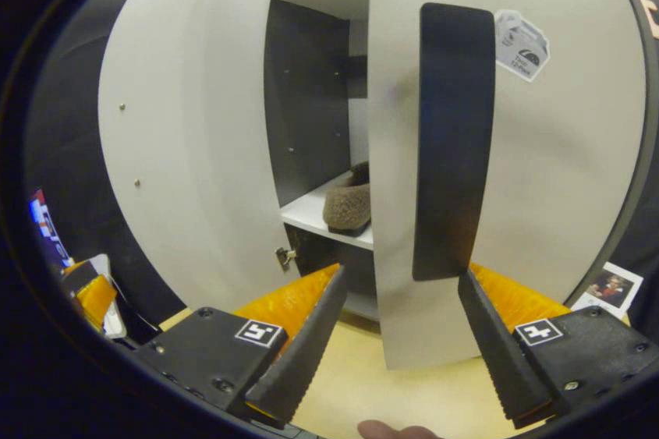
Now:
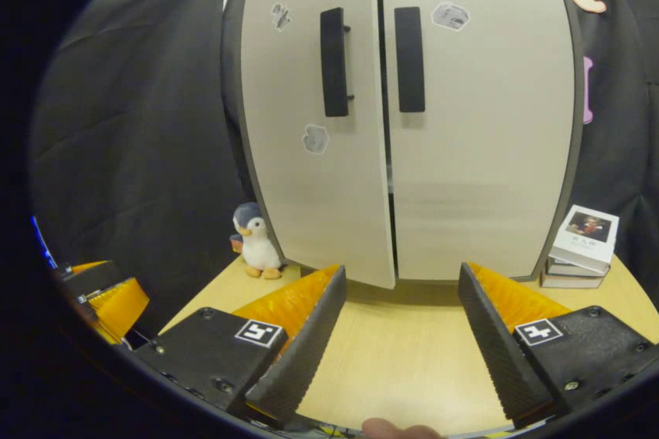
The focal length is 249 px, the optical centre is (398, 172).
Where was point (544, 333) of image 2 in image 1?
on the gripper
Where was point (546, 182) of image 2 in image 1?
[571, 273]
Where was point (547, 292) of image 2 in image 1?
hidden
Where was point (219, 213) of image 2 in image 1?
hidden
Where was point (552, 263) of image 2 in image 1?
hidden
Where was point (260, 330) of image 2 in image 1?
on the gripper
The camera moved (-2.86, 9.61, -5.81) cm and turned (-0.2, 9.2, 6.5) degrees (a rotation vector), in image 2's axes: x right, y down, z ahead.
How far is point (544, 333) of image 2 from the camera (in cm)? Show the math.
In image 1: it moves with the camera, so can't triangulate
Depth by eye ~ 5.8 cm
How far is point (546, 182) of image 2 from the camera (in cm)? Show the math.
In image 1: (571, 273)
Lens distortion: too large to triangulate
Depth by eye ~ 30.7 cm
